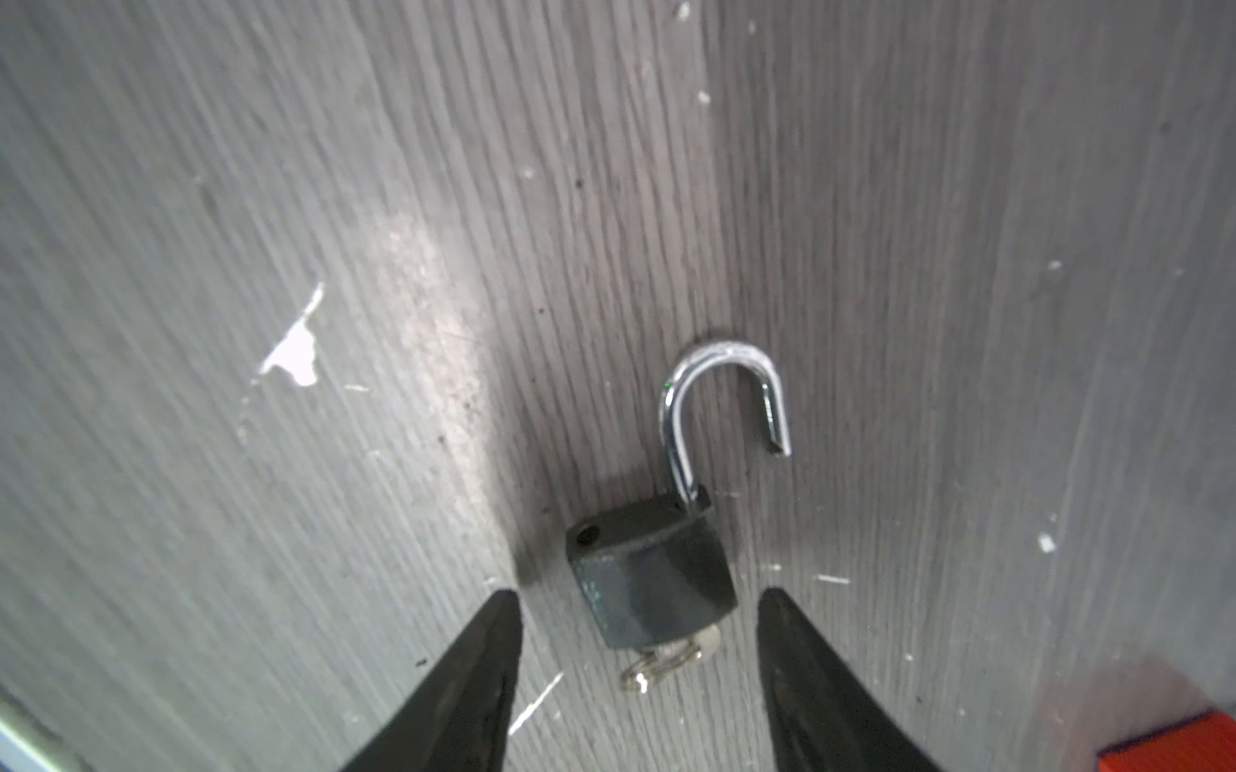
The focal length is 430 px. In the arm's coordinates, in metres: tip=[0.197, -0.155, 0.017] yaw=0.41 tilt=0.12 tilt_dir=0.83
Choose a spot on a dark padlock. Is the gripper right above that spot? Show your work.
Dark padlock: pixel (655, 574)
Spot straight below the gripper: (630, 618)
Error right in the image ~ 0.005 m
Error up in the image ~ 0.012 m
Image right, in the arm's axes = (cos(yaw), sin(yaw)) = (cos(0.41), sin(0.41)) = (0.917, 0.399)
Image up, in the arm's axes = (-sin(yaw), cos(yaw)) = (-0.399, 0.917)
Move = error right * image right + error up * image up = 0.005 * (0.917, 0.399) + 0.012 * (-0.399, 0.917) = (0.000, 0.013) m
New position = tip + move = (0.197, -0.155) + (0.000, 0.013) = (0.197, -0.142) m
Length of the move = sqrt(0.000**2 + 0.013**2) = 0.013 m
Lined up (within 0.02 m)? 0.013 < 0.02, so yes
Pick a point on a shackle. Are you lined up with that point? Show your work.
Shackle: pixel (721, 355)
Spot straight below the gripper: (630, 618)
Error right in the image ~ 0.020 m
Error up in the image ~ 0.053 m
Image right, in the arm's axes = (cos(yaw), sin(yaw)) = (cos(0.41), sin(0.41)) = (0.917, 0.399)
Image up, in the arm's axes = (-sin(yaw), cos(yaw)) = (-0.399, 0.917)
Move = error right * image right + error up * image up = 0.020 * (0.917, 0.399) + 0.053 * (-0.399, 0.917) = (-0.003, 0.057) m
New position = tip + move = (0.197, -0.155) + (-0.003, 0.057) = (0.194, -0.098) m
Length of the move = sqrt((-0.003)**2 + 0.057**2) = 0.057 m
Lined up (within 0.02 m)? 0.057 >= 0.02, so no
